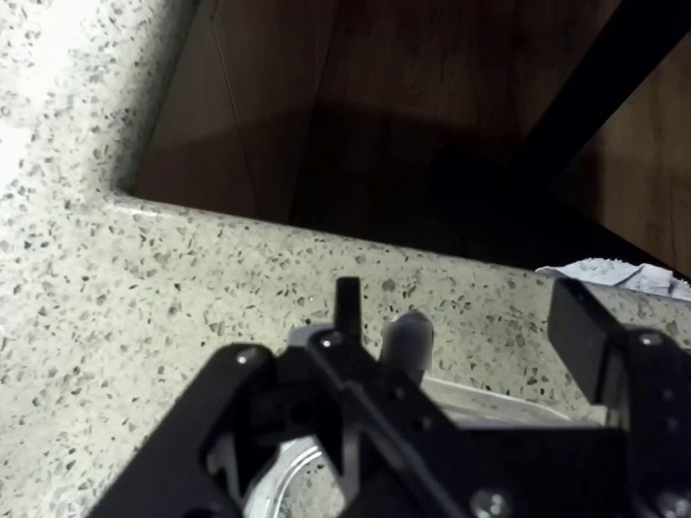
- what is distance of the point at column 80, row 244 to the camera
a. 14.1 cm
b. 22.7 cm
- b.
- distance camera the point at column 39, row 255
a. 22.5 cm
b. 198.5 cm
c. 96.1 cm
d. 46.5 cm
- a.
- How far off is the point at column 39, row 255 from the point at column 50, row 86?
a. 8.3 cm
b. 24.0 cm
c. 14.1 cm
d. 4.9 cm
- a.
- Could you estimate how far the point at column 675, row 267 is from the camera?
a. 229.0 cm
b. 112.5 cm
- b.
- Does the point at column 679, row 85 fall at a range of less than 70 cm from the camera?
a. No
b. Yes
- a.
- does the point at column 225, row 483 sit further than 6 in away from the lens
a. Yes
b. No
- b.
